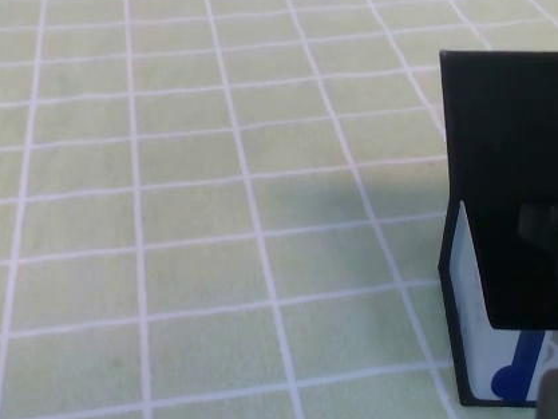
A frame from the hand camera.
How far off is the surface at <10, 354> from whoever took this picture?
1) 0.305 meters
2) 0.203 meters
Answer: 1)
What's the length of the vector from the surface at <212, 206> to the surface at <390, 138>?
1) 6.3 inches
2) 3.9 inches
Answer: 2)
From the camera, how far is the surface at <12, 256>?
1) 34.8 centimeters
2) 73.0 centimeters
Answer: 1)
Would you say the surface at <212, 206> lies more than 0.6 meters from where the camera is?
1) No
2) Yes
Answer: 1)
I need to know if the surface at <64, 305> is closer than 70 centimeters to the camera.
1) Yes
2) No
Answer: 1)
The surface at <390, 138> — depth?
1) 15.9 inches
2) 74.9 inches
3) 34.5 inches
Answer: 1)
